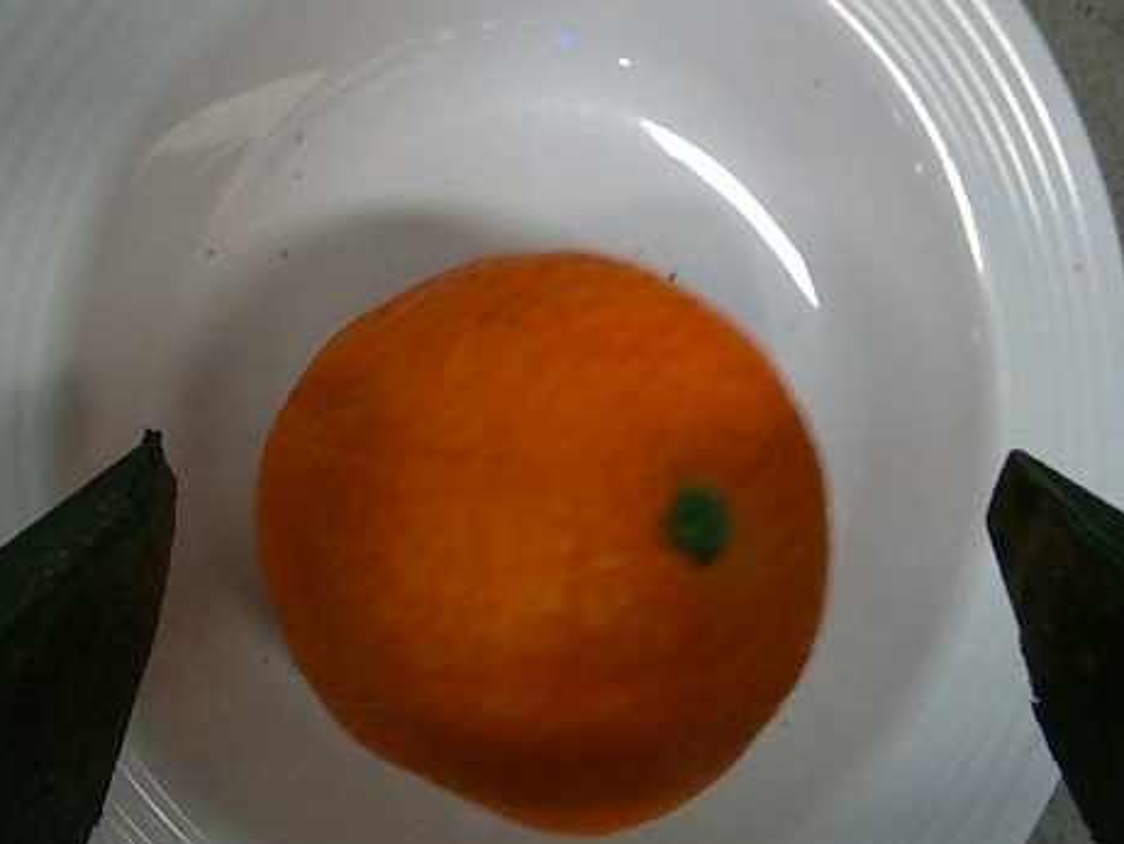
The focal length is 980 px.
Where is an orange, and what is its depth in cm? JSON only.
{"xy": [544, 525], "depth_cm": 9.4}
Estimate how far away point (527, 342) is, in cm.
10.4
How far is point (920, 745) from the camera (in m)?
0.17
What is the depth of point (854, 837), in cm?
16.0
